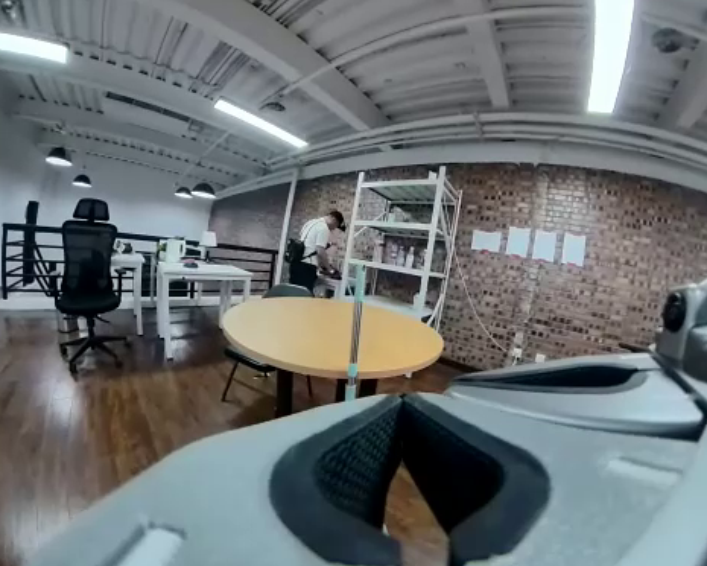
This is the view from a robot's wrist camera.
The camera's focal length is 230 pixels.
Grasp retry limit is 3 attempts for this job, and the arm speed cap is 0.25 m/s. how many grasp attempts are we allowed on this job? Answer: The grasp retry limit is 3 attempts.
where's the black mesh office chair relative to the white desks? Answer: next to them
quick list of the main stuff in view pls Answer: A round wooden table, a pole, white shelving, desks, chairs, hanging lamps, a person, papers on a brick wall and the gripper.
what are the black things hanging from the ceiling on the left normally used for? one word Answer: Lighting
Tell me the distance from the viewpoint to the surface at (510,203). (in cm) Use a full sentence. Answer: The z-distance from the camera to the surface at (510,203) is 202 cm.
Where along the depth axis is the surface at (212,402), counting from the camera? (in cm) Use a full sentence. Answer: From the viewpoint of this photo, the surface at (212,402) is 144 cm away.
